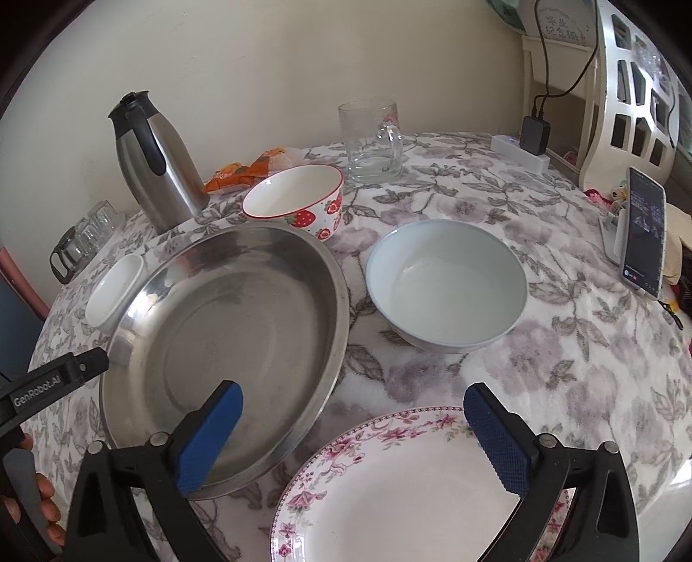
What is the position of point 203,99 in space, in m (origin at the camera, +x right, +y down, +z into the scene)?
(-0.324, -0.450, 0.382)

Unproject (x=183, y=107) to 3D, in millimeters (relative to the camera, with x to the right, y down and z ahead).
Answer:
(-376, -443, 382)

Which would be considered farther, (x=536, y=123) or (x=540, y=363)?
(x=536, y=123)

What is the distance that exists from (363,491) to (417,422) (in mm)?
57

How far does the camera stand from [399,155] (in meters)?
0.31

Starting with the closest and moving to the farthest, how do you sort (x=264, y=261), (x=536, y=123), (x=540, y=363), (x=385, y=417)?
(x=385, y=417) → (x=540, y=363) → (x=264, y=261) → (x=536, y=123)

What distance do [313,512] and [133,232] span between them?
65.3 centimetres

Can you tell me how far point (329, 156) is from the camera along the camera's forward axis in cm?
44.0

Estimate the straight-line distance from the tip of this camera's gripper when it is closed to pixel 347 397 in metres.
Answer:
0.06

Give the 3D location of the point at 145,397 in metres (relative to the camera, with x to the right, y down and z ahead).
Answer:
(-0.181, 0.081, 0.171)

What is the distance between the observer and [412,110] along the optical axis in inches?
18.25

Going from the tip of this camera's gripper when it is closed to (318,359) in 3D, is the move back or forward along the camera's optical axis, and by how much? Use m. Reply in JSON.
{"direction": "forward", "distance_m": 0.038}

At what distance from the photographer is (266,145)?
50.5cm

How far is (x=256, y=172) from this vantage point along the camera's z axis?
39.4 centimetres

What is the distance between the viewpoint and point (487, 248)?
0.19 m

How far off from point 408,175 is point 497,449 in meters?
0.37

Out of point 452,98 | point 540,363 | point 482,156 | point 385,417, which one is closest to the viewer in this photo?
point 385,417

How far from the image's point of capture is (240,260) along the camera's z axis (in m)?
0.24

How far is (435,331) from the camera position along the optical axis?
18.8 centimetres

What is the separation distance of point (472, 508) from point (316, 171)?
0.36m

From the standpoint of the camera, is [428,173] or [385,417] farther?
[428,173]

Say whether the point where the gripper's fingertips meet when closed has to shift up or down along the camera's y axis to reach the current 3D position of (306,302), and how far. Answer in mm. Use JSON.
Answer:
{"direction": "up", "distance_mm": 38}

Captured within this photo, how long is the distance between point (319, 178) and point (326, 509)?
0.33 meters

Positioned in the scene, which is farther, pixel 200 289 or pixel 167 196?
pixel 167 196

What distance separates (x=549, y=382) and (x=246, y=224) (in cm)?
29.7

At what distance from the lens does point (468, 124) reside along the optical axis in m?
0.48

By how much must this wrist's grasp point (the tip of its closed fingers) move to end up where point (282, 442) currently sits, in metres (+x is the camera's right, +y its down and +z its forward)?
(-0.034, 0.029, -0.017)
